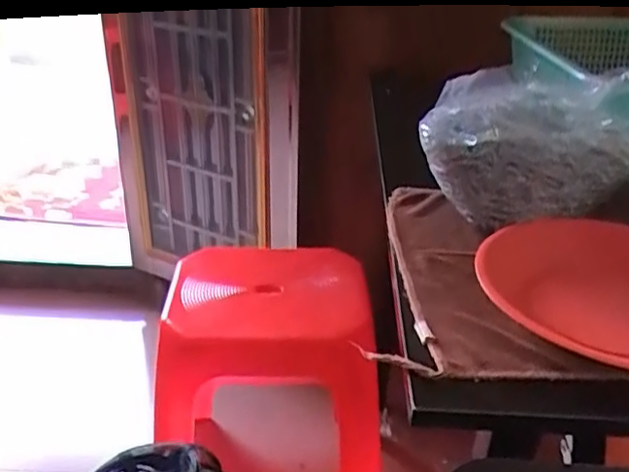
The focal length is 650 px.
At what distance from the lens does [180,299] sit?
40.89 inches

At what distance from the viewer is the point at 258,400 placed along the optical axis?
1336 mm

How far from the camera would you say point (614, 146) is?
1.935 feet

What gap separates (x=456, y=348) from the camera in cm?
45.4

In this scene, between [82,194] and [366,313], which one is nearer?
[366,313]

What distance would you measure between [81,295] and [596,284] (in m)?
1.554

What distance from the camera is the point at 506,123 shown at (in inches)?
23.34

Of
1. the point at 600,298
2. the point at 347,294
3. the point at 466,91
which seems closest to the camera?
the point at 600,298

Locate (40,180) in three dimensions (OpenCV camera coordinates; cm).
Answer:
(-105.0, -21.4, 247.9)

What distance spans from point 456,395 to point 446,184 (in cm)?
24.4

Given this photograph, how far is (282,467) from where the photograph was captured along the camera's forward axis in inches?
55.50

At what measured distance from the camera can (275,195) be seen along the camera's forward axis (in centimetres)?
172.5

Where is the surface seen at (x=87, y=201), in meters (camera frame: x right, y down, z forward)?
(-0.813, -0.124, 2.323)

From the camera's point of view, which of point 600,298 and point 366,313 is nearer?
point 600,298

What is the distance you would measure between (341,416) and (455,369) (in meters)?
0.618

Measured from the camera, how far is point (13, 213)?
2.152 m

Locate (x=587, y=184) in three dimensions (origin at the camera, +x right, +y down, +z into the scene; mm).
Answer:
(246, -47, 584)

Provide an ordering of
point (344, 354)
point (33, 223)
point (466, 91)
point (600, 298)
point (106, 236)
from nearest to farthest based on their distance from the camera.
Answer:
point (600, 298) < point (466, 91) < point (344, 354) < point (106, 236) < point (33, 223)

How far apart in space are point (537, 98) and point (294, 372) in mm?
517

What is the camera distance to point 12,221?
2208 millimetres

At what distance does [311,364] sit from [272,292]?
144 millimetres

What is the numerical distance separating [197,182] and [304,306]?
748mm

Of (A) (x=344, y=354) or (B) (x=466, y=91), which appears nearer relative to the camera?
(B) (x=466, y=91)
